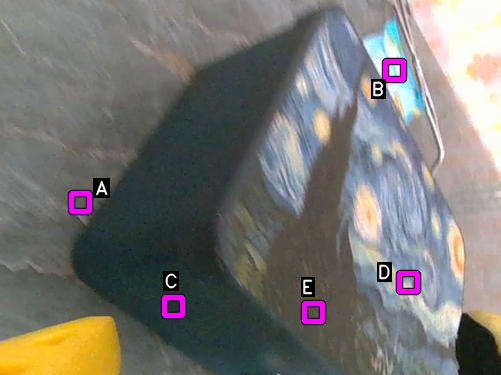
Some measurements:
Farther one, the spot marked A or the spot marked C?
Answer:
the spot marked A
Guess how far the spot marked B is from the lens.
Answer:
around 0.378 m
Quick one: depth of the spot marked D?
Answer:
around 0.186 m
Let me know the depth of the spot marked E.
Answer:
around 0.131 m
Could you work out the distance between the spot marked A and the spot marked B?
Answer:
around 0.304 m
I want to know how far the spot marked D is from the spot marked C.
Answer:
around 0.102 m
